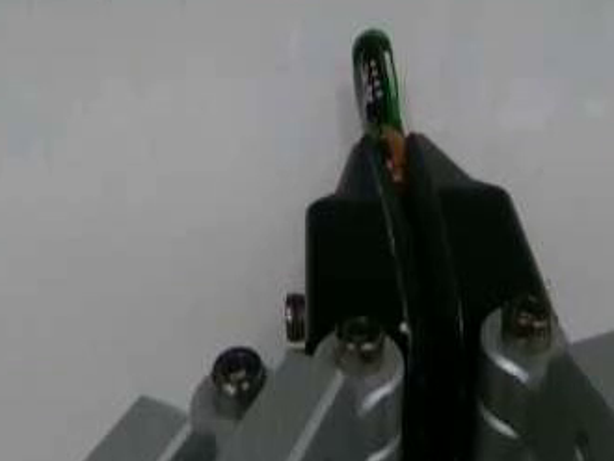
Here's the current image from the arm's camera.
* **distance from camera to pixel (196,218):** 128 millimeters
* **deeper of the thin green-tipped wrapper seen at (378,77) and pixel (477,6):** Pixel (477,6)
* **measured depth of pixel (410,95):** 146 millimeters
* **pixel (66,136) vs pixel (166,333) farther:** Pixel (66,136)
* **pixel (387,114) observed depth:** 133 millimeters
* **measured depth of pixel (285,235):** 124 millimeters
